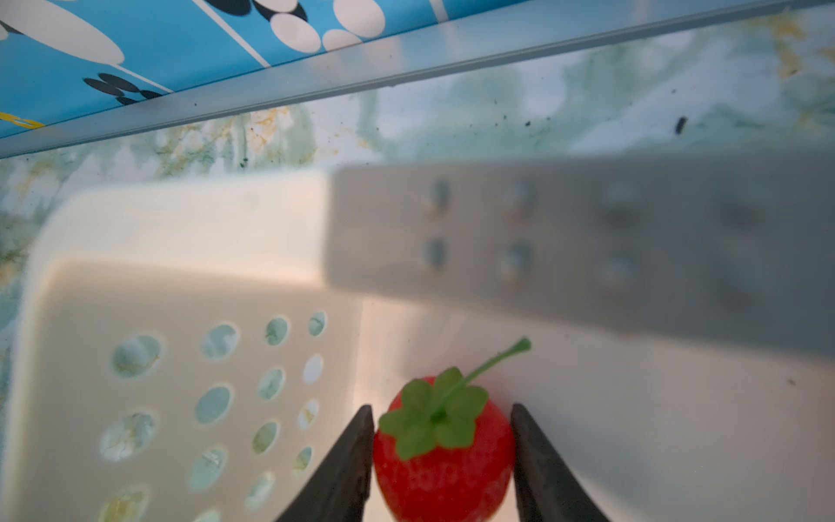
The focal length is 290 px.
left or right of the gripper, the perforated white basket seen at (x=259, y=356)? left
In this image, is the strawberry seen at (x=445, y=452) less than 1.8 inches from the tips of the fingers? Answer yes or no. yes
